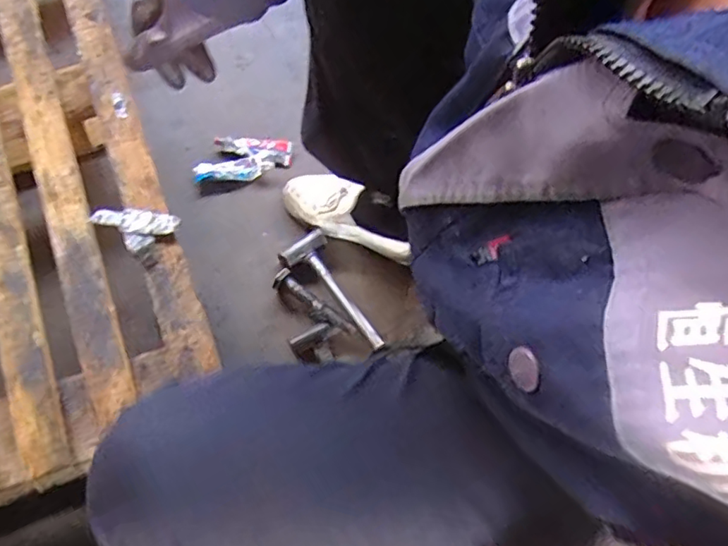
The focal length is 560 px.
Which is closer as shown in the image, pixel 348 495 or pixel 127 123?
pixel 348 495

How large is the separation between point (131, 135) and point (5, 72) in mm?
374

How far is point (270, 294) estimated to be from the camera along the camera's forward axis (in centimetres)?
82.0

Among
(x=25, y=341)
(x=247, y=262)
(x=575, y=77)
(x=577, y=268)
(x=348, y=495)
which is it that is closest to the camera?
(x=575, y=77)

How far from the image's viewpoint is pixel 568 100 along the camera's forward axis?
0.188 meters

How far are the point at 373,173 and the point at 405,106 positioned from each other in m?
0.129

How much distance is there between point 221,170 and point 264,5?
1.461 ft

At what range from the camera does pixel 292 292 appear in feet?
2.578

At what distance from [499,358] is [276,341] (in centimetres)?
60.9

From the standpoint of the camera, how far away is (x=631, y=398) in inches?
6.95

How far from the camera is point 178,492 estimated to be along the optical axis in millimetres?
284

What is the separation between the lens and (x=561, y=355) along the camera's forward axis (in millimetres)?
203

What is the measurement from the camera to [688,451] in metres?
0.158

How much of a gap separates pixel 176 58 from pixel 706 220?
0.406 m

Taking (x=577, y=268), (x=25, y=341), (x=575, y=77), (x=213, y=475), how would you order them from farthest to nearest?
(x=25, y=341) > (x=213, y=475) > (x=577, y=268) > (x=575, y=77)

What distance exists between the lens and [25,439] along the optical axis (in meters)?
0.569

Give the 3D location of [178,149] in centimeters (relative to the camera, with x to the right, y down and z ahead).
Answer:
(-30.4, -20.2, 88.4)

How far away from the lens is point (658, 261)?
0.631 ft

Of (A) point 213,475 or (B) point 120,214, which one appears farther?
(B) point 120,214

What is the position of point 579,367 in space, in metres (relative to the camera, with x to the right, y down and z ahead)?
(0.069, 0.031, 0.195)

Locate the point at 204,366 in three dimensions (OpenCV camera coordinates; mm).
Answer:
(-185, 108, 627)

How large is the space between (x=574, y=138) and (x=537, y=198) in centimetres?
4.2
